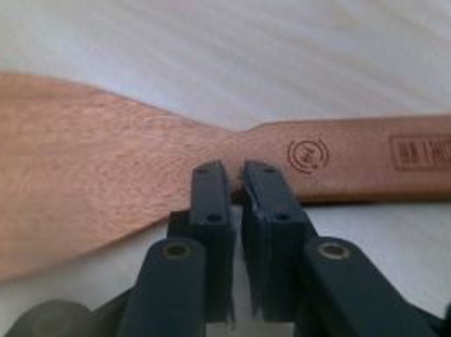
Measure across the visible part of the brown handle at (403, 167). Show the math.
Physical span ≈ 2.0 cm
Edge pixels: (402, 117), (404, 197)
Apparent span = √((404 - 402)² + (197 - 117)²) = 80 px
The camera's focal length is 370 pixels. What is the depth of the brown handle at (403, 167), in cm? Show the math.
Depth = focal length · physical span / apparent span = 370 · 2.0 / 80 = 9.2 cm
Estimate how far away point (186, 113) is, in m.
0.129
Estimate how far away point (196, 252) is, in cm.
6.7
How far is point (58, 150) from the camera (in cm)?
10.0
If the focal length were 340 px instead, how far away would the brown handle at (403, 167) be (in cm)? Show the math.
Depth = focal length · physical span / apparent span = 340 · 2.0 / 80 = 8.5 cm
